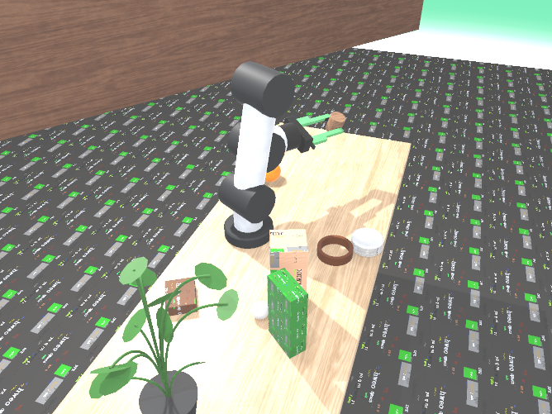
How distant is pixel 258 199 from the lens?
1172 mm

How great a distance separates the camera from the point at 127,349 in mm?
998

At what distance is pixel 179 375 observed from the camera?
2.769 feet

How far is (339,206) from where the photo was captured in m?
1.393

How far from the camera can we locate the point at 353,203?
140.2cm

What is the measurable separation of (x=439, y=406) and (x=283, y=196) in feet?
3.711

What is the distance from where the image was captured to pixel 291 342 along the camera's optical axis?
0.943m

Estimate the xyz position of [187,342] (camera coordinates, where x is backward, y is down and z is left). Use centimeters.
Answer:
(-100.9, 28.8, 18.6)

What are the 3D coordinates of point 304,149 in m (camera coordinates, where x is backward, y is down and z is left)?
(-1.261, -0.152, -0.077)

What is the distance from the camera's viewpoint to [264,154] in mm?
1139

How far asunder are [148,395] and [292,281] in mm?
323

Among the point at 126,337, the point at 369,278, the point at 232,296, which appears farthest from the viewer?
the point at 369,278

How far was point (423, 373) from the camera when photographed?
199.7 cm

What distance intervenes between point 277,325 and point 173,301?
25.4cm

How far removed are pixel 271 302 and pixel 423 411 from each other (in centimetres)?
124.5

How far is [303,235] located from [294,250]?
0.053 meters

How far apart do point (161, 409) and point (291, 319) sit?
0.274 m

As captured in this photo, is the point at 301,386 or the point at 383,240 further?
the point at 383,240

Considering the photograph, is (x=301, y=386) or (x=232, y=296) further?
(x=301, y=386)

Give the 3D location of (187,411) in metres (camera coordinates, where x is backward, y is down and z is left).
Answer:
(-0.788, 0.340, 0.145)

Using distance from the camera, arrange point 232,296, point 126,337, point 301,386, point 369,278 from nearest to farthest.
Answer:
point 232,296 → point 126,337 → point 301,386 → point 369,278

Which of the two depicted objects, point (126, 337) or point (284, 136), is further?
point (284, 136)

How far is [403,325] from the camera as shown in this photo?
220.3cm
